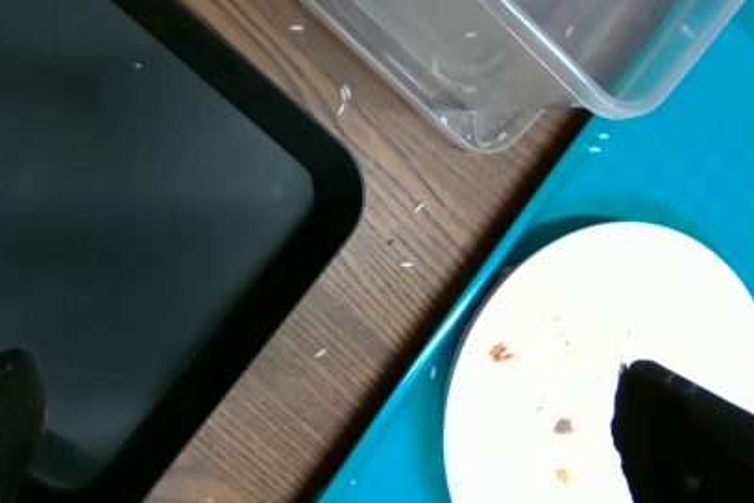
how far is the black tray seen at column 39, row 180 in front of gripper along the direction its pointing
around 14.2 centimeters
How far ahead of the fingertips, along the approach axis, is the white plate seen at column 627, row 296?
around 17.1 centimeters
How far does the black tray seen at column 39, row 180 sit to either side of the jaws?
left by 11.6 centimeters
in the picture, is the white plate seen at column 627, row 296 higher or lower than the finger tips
higher
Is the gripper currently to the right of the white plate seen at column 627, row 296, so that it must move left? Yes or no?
no
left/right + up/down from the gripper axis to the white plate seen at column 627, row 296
right by 14.9 centimeters, down by 11.6 centimeters
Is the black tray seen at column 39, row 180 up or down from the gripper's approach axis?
down
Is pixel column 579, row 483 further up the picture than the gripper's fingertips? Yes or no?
no
